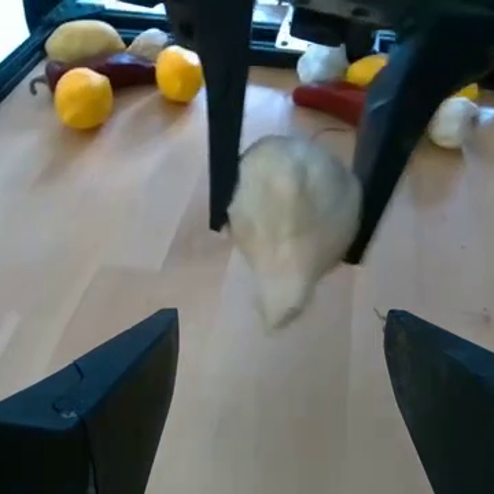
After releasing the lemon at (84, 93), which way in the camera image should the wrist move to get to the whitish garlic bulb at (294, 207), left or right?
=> right
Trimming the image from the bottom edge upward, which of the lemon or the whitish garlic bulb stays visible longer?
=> the lemon
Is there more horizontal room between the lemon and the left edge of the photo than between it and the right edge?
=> no
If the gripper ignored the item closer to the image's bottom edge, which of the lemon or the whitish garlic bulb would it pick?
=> the lemon
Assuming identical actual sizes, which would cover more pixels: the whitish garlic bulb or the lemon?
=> the whitish garlic bulb
